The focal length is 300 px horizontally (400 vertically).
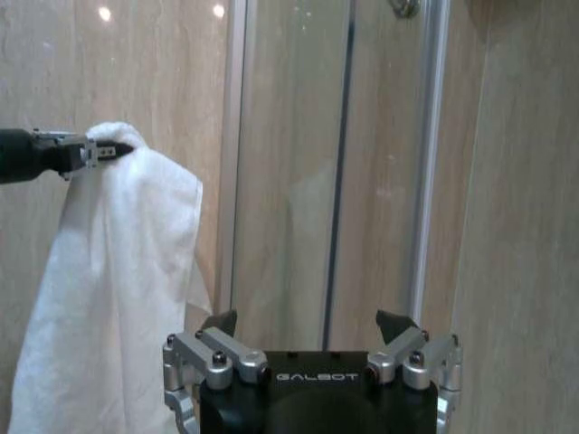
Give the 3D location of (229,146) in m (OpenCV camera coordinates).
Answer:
(-0.133, -0.120, 0.619)

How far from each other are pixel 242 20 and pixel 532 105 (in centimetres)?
84.9

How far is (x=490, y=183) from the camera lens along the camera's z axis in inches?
37.58

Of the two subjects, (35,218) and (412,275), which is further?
(35,218)

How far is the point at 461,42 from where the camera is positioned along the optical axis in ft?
3.017

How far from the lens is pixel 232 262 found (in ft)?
2.017

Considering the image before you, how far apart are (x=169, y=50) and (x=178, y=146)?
0.138 metres

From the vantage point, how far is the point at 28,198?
0.500 meters

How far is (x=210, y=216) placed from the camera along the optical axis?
0.632 m

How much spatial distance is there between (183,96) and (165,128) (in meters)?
0.060

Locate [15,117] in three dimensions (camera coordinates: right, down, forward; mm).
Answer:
(-455, -129, 482)

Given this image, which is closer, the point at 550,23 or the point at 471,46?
the point at 550,23

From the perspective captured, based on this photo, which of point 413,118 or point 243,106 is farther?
point 243,106

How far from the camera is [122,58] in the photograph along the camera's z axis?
534 mm

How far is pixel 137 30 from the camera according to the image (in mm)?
538

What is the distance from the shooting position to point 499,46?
0.937 meters

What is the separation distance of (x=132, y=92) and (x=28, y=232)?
0.254 m
